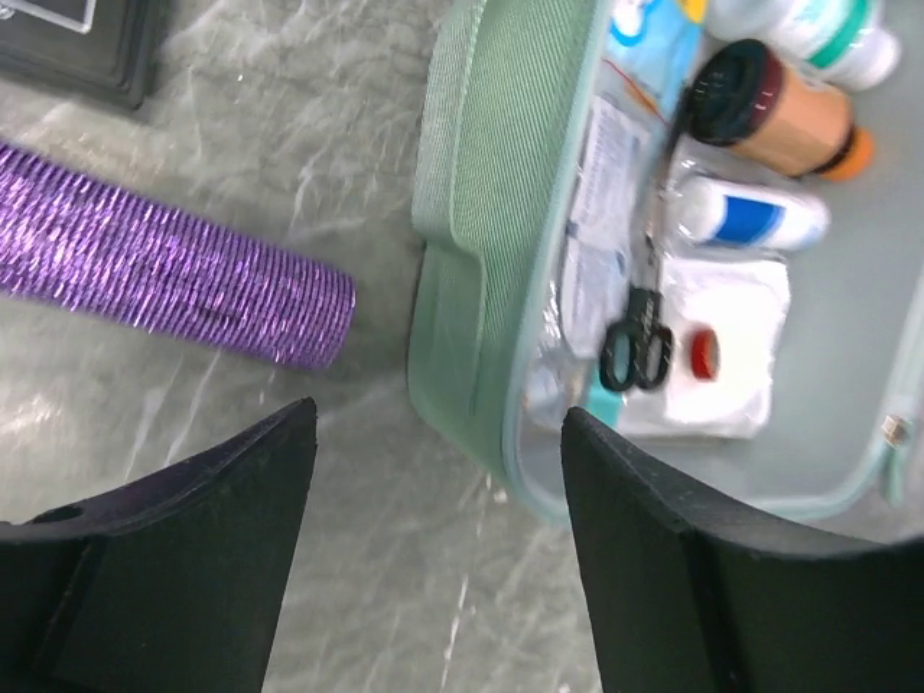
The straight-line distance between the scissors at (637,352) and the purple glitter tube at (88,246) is 21 cm.
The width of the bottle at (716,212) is 3 cm.
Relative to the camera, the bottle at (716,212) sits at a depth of 25 cm.
